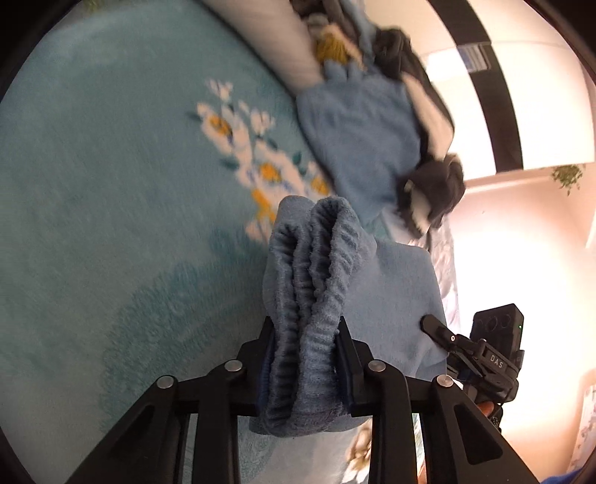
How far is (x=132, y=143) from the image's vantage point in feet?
0.364

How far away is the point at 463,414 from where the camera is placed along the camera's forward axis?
48 millimetres

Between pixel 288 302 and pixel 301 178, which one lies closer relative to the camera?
pixel 288 302

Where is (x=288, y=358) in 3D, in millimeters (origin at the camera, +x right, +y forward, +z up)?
(-6, 94, -44)

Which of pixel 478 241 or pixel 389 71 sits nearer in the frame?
pixel 389 71

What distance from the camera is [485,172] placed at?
4.317 ft

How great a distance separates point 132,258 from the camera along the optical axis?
0.366 ft

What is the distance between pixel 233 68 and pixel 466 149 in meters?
1.793

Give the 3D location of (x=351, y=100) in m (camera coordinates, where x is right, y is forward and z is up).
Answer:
(0.066, 0.246, 0.210)

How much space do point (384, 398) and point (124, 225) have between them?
158 millimetres

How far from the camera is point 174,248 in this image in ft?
0.444

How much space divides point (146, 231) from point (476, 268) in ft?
8.263

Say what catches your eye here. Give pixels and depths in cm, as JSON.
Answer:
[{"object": "teal floral blanket", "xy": [111, 194], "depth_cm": 10.2}]

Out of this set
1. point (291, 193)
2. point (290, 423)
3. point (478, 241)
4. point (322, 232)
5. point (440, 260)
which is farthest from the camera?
point (478, 241)

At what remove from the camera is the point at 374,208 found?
1.081ft

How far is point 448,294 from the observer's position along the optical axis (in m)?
0.590

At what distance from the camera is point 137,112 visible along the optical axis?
11.1 centimetres

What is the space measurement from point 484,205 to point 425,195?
243.3 cm
